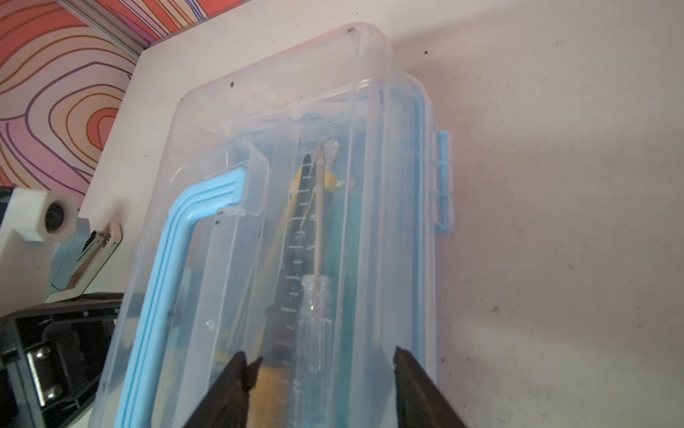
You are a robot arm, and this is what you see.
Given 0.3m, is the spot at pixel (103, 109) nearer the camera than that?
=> no
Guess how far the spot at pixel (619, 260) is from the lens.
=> 165mm
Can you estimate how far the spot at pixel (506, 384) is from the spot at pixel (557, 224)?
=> 90mm
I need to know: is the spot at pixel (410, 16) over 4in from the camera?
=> yes
